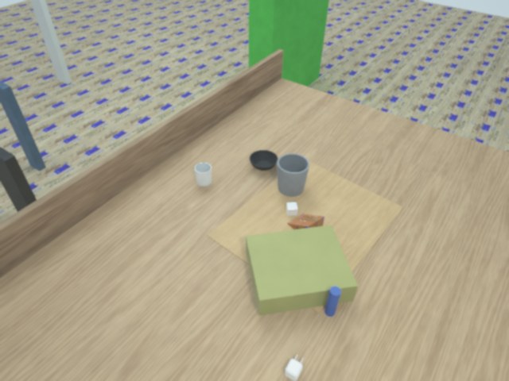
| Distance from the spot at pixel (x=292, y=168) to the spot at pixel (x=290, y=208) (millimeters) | 151 |
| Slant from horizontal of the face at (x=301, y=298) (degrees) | 90 |
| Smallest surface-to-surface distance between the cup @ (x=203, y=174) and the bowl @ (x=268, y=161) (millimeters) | 127 |
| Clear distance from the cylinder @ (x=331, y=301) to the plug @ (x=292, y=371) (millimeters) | 119 |
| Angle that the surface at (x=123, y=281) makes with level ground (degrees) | 0 |
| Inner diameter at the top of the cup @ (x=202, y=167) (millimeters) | 45 |
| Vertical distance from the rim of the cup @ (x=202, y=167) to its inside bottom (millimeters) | 48 |
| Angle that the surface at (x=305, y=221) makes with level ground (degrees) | 35 |
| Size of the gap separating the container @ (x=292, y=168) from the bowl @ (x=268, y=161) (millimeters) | 45 |
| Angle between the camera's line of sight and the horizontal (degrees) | 42 |
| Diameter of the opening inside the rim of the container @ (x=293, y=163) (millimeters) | 81 |
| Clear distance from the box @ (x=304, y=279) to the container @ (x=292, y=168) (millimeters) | 171 |
